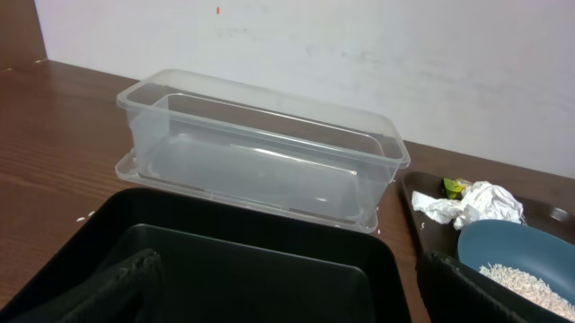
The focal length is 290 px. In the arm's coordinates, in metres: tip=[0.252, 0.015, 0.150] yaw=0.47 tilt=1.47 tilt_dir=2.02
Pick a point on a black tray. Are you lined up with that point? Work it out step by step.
Black tray: pixel (260, 267)
Where the gripper would land if it went straight down: below the picture
Offset right in the picture ≈ 0.007 m
Offset up in the picture ≈ 0.121 m
Picture right, in the arm's axes = (cos(yaw), sin(yaw)) = (cos(0.47), sin(0.47)) = (0.892, 0.453)
Picture up, in the arm's axes = (-sin(yaw), cos(yaw)) = (-0.453, 0.892)
Move = offset right · picture right + offset up · picture up = 0.007 · (0.892, 0.453) + 0.121 · (-0.453, 0.892) = (-0.049, 0.111) m
New position = tip + move = (0.252, 0.015) + (-0.049, 0.111) = (0.203, 0.126) m
Distance to move = √((-0.049)² + 0.111²) = 0.121 m
Lined up (within 0.02 m)? 0.121 ≥ 0.02, so no
